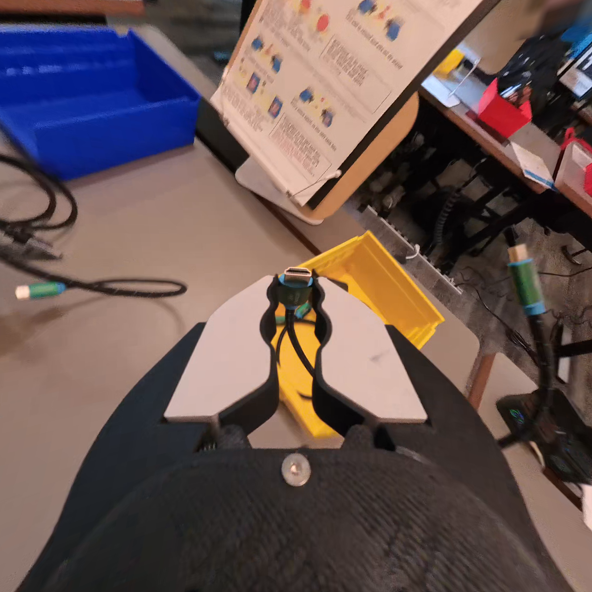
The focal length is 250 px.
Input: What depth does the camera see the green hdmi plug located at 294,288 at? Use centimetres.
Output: 13.1 centimetres.
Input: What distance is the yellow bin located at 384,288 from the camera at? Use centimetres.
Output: 49.5 centimetres.
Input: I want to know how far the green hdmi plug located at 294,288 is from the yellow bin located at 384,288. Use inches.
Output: 15.9 inches.
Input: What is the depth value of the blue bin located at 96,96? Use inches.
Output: 20.6 inches.
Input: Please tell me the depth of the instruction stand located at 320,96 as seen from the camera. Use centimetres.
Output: 39.4 centimetres.
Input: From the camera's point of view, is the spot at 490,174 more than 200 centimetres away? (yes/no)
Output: No.
